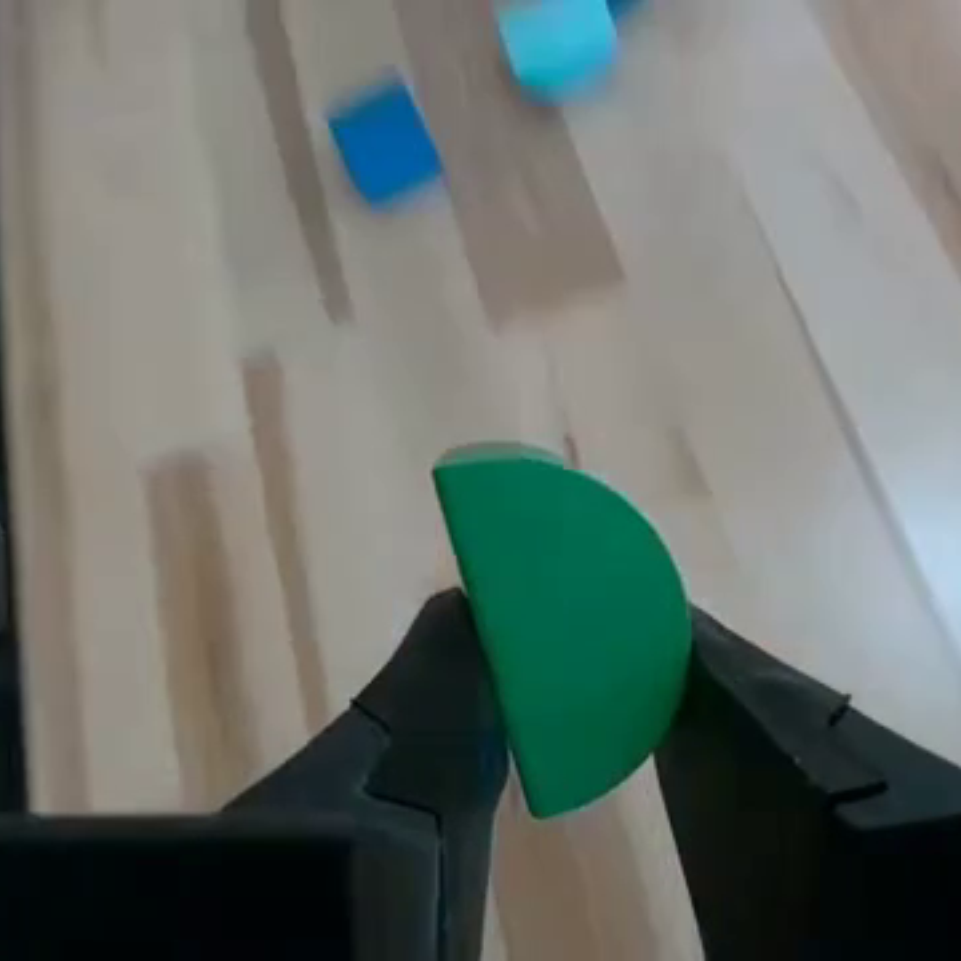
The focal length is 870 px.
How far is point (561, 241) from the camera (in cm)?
28.4
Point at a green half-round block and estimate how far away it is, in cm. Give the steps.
Location: (569, 575)
Opposite edges: (533, 449), (628, 775)
Size in pixels = √((628 - 533)² + (775 - 449)²) = 340 px
Physical size ≈ 3.5 cm
Distance = focal length · physical size / size in pixels = 870 · 3.5 / 340 = 9.0 cm
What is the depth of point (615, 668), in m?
0.089
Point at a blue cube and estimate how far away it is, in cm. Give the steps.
Location: (391, 161)
Opposite edges: (360, 96), (407, 190)
Size in pixels = √((407 - 360)² + (190 - 96)²) = 105 px
Physical size ≈ 3.6 cm
Distance = focal length · physical size / size in pixels = 870 · 3.6 / 105 = 29.8 cm
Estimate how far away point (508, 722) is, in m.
0.090
